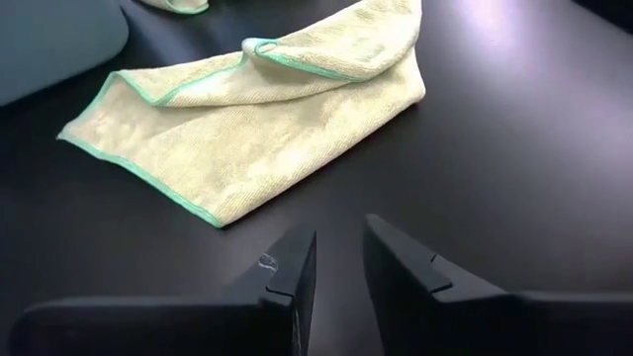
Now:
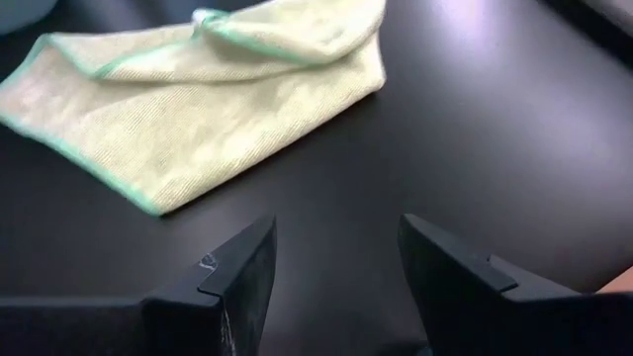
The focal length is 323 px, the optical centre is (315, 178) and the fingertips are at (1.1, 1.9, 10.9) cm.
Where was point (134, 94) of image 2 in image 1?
[192, 118]
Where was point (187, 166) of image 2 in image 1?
[244, 181]
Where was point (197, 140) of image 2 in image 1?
[251, 157]
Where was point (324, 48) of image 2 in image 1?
[366, 65]
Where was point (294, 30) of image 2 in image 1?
[337, 50]
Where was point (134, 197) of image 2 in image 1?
[197, 211]
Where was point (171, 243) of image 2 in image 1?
[233, 252]
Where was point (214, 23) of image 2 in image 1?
[263, 49]
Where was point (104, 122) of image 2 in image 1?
[167, 144]
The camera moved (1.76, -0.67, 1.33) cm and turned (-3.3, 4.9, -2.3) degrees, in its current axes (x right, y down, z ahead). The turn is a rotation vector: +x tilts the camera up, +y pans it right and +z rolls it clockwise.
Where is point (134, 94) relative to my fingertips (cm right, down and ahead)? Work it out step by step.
In image 1: (192, 118)
Lens distortion: small, but the point shifts too little to triangulate reliably
Estimated depth ~ 28.3 cm
Right of the camera ~ -16.1 cm
Down from the camera ~ -7.5 cm
Offset = (right, down, depth) - fingertips = (-16.1, -7.5, 28.3) - (1.1, 1.9, 10.9) = (-17.2, -9.4, 17.4) cm
Between the fingers? no
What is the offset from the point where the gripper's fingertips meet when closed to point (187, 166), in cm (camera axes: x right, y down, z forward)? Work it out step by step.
In image 1: (244, 181)
Lens distortion: small
Corrected for the turn = (244, 181) rotated by (3.3, -4.9, 2.3) degrees = (215, 159)
Parallax in x = 215 - 187 = 28 px
Pixels from centre = 215 - 315 = -100 px
Depth = (focal length * move right - pixels from centre * move ahead) / parallax = (323 * 1.76 - (-100) * 1.33) / 28 = (568.48 - (-133)) / 28 = 701.48 / 28 = 25.1 cm
Right of the camera = (x - centre x) * depth / focal length = (187 - 315) * 25.1 / 323 = -9.9 cm
Down from the camera = (y - centre y) * depth / focal length = (166 - 178) * 25.1 / 323 = -0.9 cm
Offset = (right, down, depth) - fingertips = (-9.9, -0.9, 25.1) - (1.1, 1.9, 10.9) = (-11.0, -2.8, 14.2) cm
Between the fingers? no
